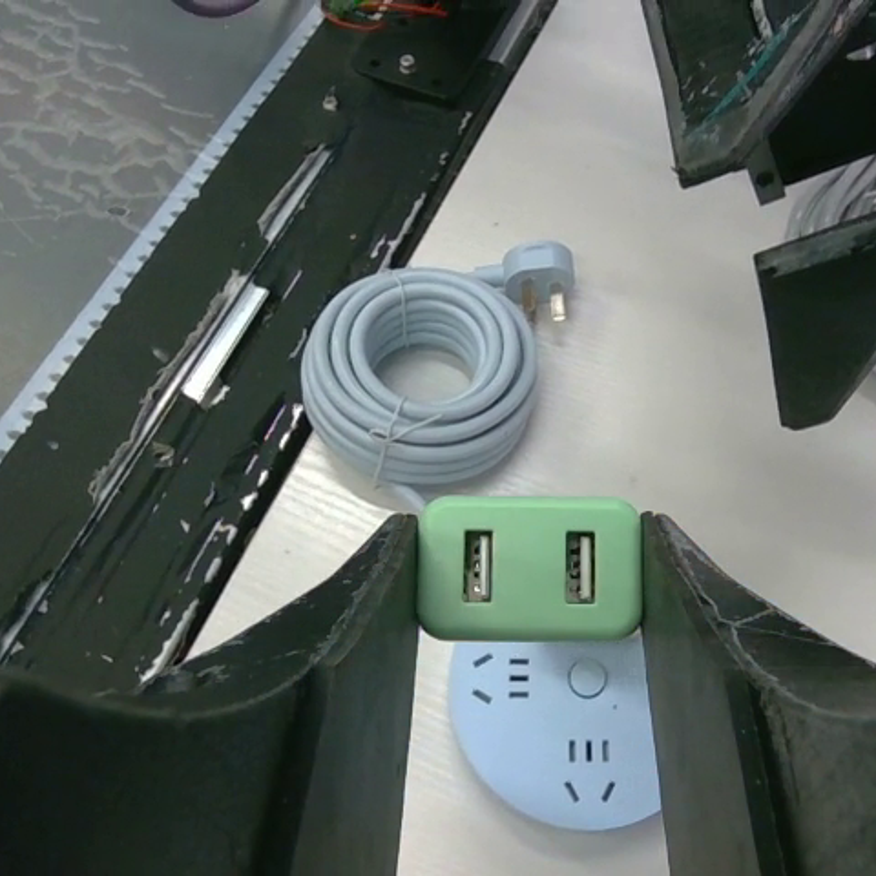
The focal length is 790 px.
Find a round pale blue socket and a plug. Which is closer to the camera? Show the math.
Round pale blue socket: pixel (546, 698), depth ≈ 30.3 cm
Plug: pixel (530, 561), depth ≈ 13.8 cm
Depths: 13.8 < 30.3
Closer to the camera: plug
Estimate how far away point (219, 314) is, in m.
0.396
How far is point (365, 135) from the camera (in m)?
0.454
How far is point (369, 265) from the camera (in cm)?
41.9
